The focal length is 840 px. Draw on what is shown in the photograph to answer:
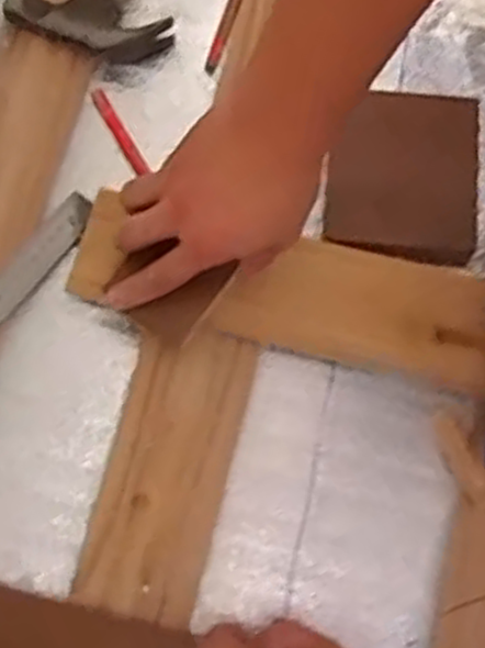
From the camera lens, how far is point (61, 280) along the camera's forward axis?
0.605 m

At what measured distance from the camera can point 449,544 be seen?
566 millimetres

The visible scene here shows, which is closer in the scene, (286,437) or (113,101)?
(286,437)

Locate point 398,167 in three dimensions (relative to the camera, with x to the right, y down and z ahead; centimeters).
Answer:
(11.7, -11.8, 63.8)

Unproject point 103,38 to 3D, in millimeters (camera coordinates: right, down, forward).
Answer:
(-105, -215, 627)

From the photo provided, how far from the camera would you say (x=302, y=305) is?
1.898ft

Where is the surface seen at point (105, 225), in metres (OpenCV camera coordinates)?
(-0.098, -0.070, 0.597)

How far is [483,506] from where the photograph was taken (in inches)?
22.42

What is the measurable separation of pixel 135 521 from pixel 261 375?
13.2 centimetres

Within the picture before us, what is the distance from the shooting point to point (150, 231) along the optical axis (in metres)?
0.528

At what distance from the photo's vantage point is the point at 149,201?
535 mm

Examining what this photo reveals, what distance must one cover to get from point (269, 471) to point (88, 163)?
0.269 m

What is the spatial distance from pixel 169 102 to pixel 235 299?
178 millimetres

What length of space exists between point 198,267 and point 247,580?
209 mm

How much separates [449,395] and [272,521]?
0.148 meters

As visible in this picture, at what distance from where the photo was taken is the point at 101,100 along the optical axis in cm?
64.6

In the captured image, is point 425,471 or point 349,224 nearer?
point 425,471

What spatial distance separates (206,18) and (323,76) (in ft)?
0.955

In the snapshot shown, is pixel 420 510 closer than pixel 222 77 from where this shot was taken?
Yes

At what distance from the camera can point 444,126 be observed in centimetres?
63.5

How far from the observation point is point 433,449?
58.1 centimetres
